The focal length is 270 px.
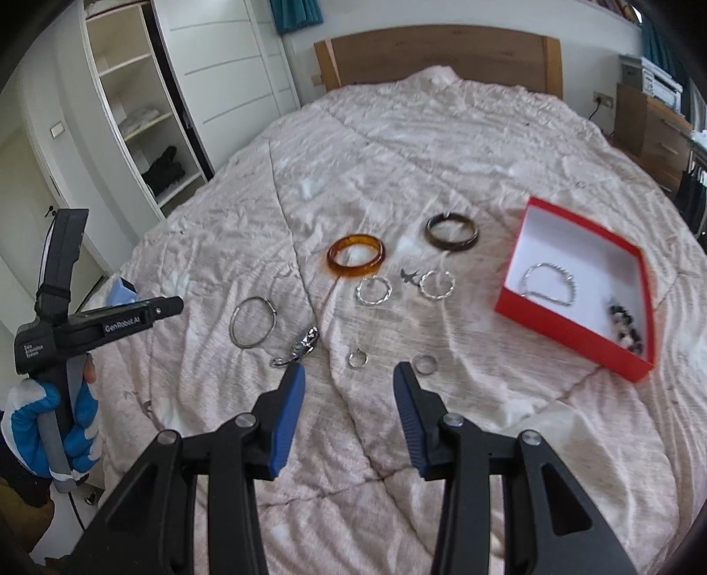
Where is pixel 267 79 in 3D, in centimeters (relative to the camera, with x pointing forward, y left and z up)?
(124.4, 52.5, 137.7)

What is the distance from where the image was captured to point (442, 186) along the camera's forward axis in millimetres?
424

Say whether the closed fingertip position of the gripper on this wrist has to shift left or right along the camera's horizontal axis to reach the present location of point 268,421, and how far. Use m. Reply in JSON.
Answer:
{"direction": "left", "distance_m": 0.026}

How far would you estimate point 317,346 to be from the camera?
0.921 ft

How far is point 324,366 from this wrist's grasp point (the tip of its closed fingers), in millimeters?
140

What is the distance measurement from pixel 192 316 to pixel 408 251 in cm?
31.1

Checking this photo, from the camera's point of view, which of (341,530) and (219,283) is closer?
(341,530)

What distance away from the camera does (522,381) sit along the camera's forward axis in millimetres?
197

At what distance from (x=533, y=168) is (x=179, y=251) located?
77.1 cm

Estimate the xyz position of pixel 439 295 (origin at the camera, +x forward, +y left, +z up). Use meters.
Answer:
(0.279, -0.095, 0.003)

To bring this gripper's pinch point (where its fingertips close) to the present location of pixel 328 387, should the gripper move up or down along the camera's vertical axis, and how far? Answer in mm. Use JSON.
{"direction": "down", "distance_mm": 48}

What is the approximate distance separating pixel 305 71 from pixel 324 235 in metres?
1.88

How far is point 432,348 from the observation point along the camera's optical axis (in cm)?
24.4

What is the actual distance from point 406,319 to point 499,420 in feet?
0.45

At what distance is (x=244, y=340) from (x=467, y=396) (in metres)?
0.25

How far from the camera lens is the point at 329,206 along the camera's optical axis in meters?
0.45

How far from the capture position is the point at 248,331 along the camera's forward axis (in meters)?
0.31

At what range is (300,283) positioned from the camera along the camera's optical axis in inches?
13.23

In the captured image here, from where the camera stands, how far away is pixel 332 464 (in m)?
0.20

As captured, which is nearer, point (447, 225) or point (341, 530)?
point (341, 530)

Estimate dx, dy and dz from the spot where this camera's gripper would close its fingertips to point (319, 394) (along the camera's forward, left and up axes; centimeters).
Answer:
(11.7, 3.0, -5.5)

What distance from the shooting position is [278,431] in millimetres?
71

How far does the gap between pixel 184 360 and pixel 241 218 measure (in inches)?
12.45

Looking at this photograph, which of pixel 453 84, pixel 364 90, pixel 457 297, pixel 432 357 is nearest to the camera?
pixel 432 357

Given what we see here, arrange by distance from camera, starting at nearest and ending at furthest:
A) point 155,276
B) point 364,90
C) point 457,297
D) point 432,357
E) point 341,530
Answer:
1. point 341,530
2. point 432,357
3. point 457,297
4. point 155,276
5. point 364,90

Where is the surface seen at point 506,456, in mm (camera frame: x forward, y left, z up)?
(57, -44, -44)

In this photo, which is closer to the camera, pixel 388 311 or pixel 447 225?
pixel 388 311
